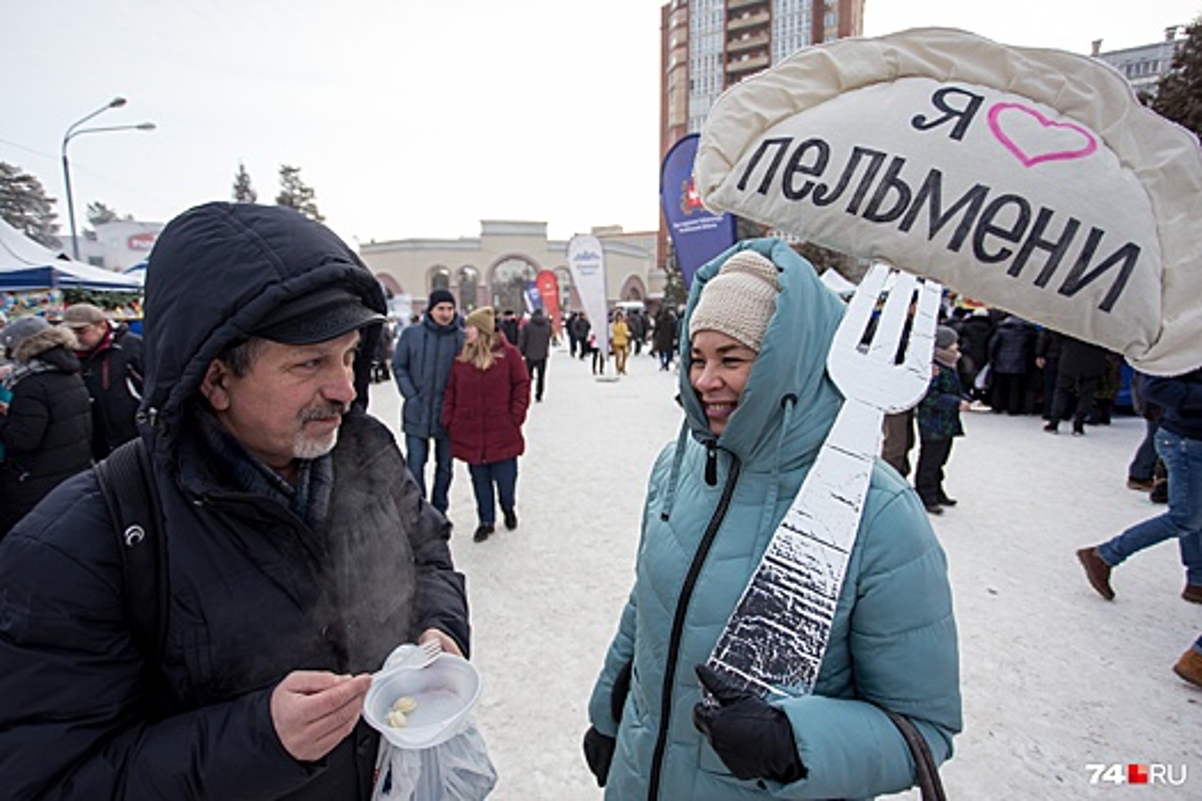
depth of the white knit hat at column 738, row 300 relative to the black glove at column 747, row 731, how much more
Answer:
18.7 centimetres.
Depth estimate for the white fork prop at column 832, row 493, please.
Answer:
97.7 centimetres.
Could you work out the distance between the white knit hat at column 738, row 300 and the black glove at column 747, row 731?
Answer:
61.6 centimetres.
